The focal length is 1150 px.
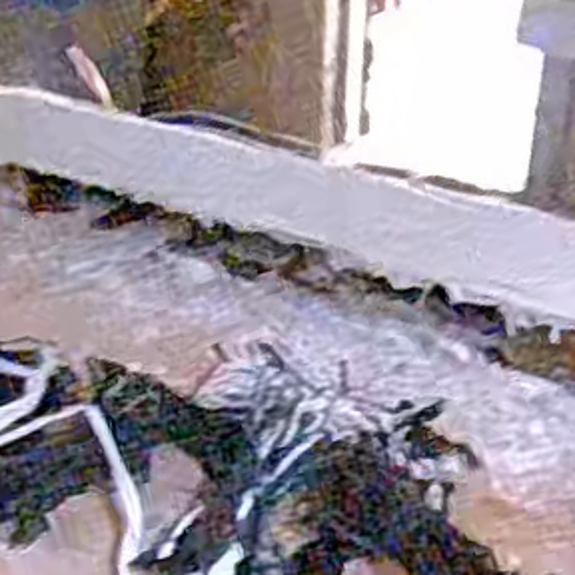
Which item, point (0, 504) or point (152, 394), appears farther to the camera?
point (152, 394)

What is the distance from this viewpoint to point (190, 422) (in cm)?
66.7

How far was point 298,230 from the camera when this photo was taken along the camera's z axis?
2.657ft

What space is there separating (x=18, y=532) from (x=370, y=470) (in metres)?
0.185

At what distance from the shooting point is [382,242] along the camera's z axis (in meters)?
0.792

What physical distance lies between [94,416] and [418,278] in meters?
0.252

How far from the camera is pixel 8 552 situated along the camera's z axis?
57.4cm

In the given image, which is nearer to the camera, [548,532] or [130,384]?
[548,532]

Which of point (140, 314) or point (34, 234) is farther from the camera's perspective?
point (34, 234)

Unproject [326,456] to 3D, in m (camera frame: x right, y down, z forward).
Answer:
(0.020, 0.085, 0.583)

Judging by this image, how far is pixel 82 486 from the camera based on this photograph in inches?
23.82

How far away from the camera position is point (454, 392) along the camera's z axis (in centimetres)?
72.7

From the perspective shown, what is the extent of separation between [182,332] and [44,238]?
181 mm

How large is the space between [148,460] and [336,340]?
0.180 metres

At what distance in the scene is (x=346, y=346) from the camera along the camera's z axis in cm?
76.7

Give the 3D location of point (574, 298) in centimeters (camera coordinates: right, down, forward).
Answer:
(17.1, 0.8, 72.4)

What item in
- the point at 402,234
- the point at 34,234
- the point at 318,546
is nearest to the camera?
the point at 318,546

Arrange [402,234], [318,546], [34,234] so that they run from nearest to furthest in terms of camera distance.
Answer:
[318,546], [402,234], [34,234]

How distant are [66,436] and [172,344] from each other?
0.588 ft

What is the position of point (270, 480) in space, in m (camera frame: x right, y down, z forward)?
(-0.008, 0.096, 0.570)

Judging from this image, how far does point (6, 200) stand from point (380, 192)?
1.076 feet

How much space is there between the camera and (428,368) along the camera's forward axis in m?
0.749

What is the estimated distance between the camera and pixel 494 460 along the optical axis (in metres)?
0.663
